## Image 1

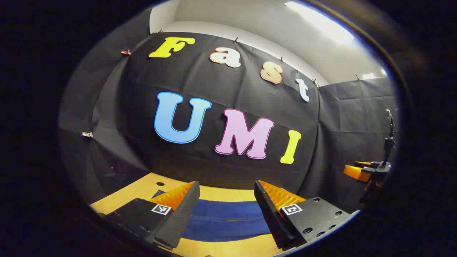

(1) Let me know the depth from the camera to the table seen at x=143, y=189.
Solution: The camera is separated from the table seen at x=143, y=189 by 40 cm.
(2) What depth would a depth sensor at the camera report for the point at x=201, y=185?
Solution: The depth at the point at x=201, y=185 is 68 cm.
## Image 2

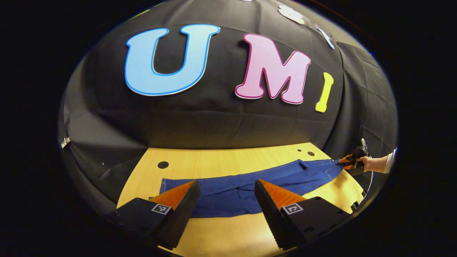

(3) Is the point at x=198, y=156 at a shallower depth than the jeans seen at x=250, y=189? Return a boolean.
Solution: False
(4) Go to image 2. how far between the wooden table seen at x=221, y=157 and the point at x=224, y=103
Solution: distance from the wooden table seen at x=221, y=157 to the point at x=224, y=103 is roughly 27 cm
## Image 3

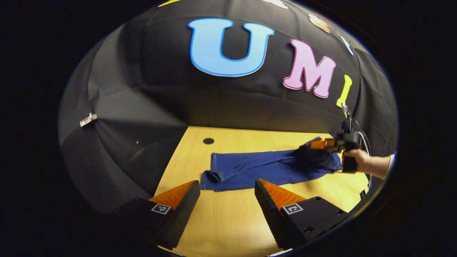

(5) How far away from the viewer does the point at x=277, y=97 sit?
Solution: The camera sees the point at x=277, y=97 at a depth of 46 cm.
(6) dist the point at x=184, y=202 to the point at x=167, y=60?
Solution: The distance from the point at x=184, y=202 to the point at x=167, y=60 is 48 cm.
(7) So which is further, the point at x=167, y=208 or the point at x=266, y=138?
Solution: In this photo, of the point at x=167, y=208 and the point at x=266, y=138, the more distant one is the point at x=266, y=138.
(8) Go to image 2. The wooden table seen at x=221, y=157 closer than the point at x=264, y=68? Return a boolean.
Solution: False
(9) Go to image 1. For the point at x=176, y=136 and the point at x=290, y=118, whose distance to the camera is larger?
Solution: Between the point at x=176, y=136 and the point at x=290, y=118, the greater distance from the camera belongs to the point at x=290, y=118.
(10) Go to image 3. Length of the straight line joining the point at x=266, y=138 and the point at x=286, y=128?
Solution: The direct distance between the point at x=266, y=138 and the point at x=286, y=128 works out to 17 cm.
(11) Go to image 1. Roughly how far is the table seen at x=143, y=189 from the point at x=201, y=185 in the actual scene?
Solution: The segment joining the table seen at x=143, y=189 and the point at x=201, y=185 has a length of 39 cm.
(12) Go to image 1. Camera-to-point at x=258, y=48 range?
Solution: Relative to the camera, the point at x=258, y=48 sits at a depth of 79 cm.
